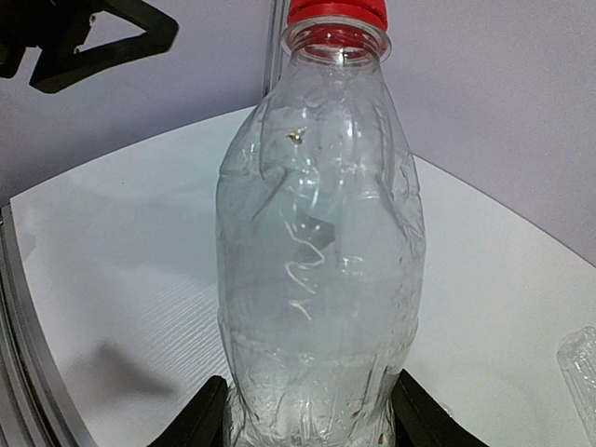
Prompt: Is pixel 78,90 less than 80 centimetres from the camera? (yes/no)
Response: yes

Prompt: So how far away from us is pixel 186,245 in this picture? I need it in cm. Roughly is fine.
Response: 39 centimetres

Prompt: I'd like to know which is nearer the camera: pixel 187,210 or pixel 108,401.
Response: pixel 108,401

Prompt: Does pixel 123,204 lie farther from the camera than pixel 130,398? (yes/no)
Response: yes

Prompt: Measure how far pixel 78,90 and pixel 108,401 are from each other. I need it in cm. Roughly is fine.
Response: 54 centimetres

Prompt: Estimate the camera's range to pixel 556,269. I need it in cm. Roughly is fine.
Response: 39 centimetres

